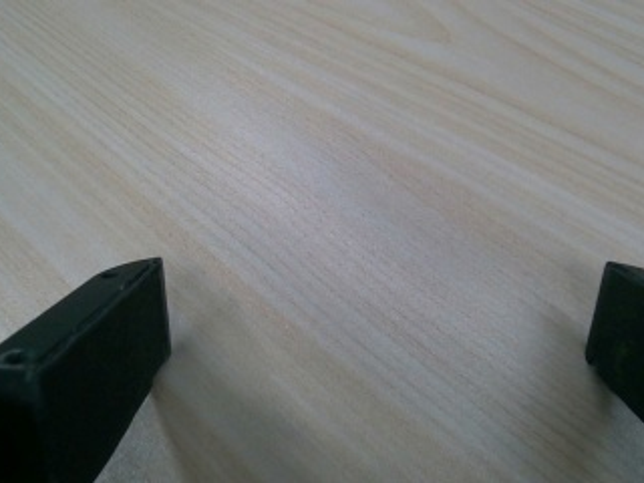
[INFO] the point at (250, 155) observed depth: 12.2cm
[INFO] the point at (465, 331) depth (from camera): 9.8cm
[INFO] dist the point at (15, 41) to the point at (250, 155): 9.6cm
